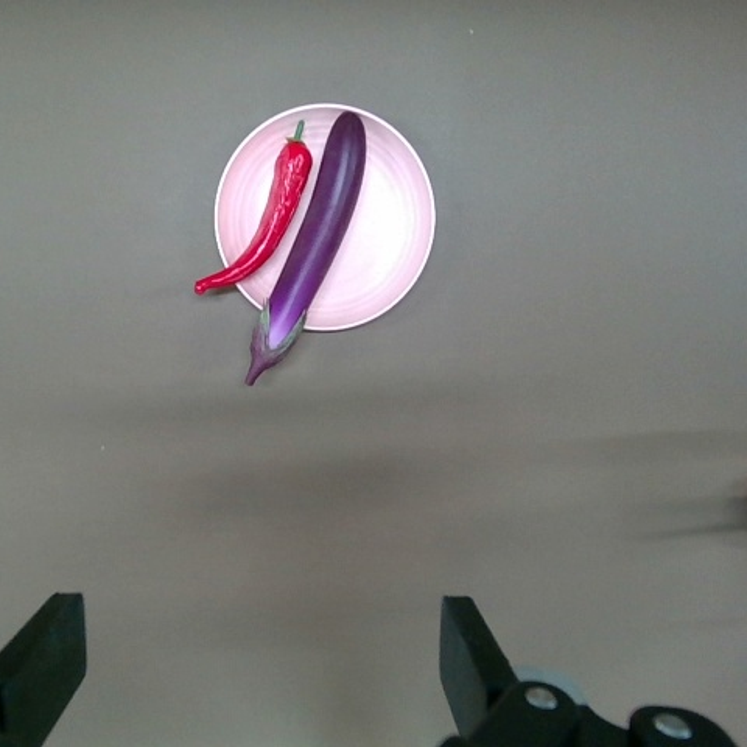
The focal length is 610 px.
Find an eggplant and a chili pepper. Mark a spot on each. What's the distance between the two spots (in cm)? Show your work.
Eggplant: pixel (279, 326), depth ≈ 52.7 cm
Chili pepper: pixel (293, 164), depth ≈ 52.7 cm
Offset across the image ≈ 14.2 cm
Depth offset = 52.7 − 52.7 = 0.0 cm
Total distance = √(offset across the image² + depth offset²) = √(14.2² + 0.0²) = 14.2 cm
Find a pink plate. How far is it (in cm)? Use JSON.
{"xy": [377, 268], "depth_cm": 56.3}
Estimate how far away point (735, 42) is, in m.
0.530
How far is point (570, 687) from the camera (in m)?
0.638
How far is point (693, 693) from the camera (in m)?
0.641
